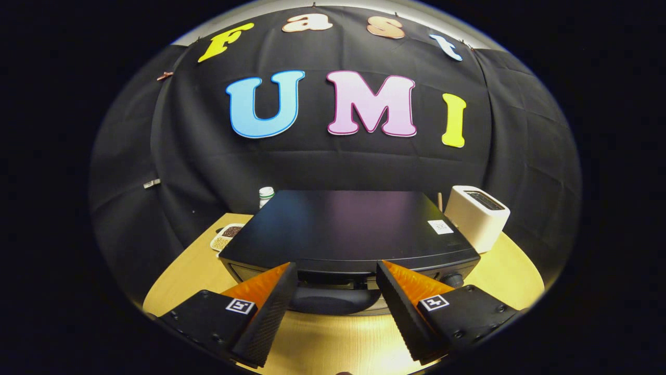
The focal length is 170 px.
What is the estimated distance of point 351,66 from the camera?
1.600 feet

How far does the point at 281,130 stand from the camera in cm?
57.5

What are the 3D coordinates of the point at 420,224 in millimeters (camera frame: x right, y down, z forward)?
(117, 49, 219)

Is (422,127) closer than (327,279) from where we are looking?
No

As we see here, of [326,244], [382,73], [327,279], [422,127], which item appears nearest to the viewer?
[327,279]

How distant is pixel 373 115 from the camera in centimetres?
58.2

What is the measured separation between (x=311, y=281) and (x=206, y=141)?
0.730 metres

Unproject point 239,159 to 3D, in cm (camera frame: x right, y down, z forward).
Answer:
(-39.3, -16.2, 59.4)

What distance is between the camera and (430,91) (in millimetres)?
541

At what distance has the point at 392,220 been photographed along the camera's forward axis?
0.768ft

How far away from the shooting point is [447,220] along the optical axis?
222 millimetres

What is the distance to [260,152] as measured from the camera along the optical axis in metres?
0.598

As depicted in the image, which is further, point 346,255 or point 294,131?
point 294,131

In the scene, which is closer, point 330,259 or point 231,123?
point 330,259

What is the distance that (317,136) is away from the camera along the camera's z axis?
59.9 centimetres

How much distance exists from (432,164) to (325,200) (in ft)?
2.019

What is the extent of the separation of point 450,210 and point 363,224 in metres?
0.428

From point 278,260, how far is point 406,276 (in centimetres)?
12.5

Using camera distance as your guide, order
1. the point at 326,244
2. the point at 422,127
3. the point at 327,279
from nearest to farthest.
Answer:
the point at 327,279 < the point at 326,244 < the point at 422,127

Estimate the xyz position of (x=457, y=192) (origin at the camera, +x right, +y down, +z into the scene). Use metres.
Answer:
(0.373, -0.005, 0.438)

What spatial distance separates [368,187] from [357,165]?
0.373ft

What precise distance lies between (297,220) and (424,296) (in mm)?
197

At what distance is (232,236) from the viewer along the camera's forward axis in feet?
1.402
